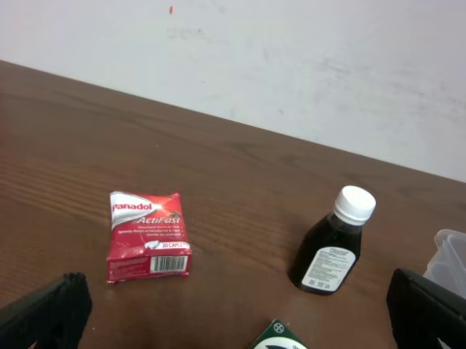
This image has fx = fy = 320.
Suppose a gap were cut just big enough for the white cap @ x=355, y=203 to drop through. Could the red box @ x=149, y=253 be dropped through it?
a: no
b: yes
a
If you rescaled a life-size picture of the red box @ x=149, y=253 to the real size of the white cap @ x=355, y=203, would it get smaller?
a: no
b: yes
b
